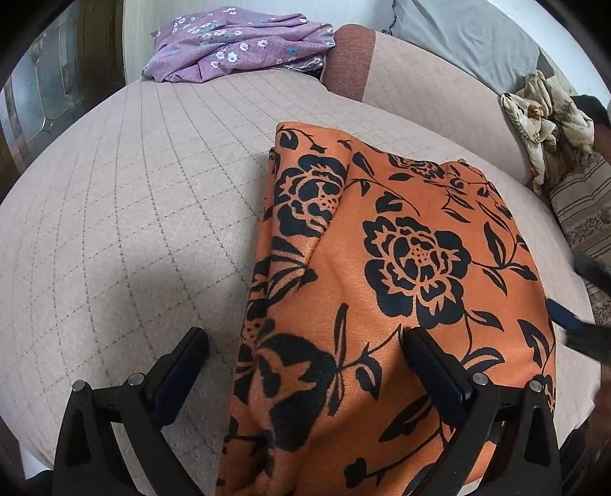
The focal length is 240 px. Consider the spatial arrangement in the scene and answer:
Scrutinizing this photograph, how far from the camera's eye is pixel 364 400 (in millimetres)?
80

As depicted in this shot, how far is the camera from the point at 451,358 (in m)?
0.074

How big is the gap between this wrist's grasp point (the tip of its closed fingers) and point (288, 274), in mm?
42

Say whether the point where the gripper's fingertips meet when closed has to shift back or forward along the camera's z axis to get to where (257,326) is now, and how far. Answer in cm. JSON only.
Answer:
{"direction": "back", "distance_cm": 3.1}

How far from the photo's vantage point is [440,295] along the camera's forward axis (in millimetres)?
112

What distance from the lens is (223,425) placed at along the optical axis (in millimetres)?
87

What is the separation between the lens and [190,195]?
0.166m

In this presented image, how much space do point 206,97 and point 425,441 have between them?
47.5 centimetres

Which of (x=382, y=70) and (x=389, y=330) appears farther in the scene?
(x=382, y=70)

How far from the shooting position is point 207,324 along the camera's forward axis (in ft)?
0.377

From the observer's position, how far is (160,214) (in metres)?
0.150

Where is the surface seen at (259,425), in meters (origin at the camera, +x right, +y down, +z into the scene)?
(-0.016, 0.060, 0.069)

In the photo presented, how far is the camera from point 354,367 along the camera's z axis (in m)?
0.084

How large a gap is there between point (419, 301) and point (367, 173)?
0.100 meters

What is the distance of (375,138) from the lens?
0.986ft

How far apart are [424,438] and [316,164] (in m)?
0.165

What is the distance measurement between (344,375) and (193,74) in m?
0.538

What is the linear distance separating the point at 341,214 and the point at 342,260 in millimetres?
31

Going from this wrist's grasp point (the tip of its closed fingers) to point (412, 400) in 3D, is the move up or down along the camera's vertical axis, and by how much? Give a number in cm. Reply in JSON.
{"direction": "down", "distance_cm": 2.7}

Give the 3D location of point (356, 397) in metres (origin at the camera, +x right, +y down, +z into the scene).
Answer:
(0.020, 0.053, 0.079)

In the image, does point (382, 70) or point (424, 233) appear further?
point (382, 70)

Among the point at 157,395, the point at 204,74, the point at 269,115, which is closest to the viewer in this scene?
the point at 157,395

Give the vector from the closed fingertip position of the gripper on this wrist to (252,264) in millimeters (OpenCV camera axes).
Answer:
(-31, -33, 11)

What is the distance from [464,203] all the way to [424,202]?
0.172 ft

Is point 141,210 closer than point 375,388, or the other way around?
point 375,388

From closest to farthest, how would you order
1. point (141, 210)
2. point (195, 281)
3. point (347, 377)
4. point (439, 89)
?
point (347, 377), point (195, 281), point (141, 210), point (439, 89)

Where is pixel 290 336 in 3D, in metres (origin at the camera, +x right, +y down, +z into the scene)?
(-0.005, 0.028, 0.083)
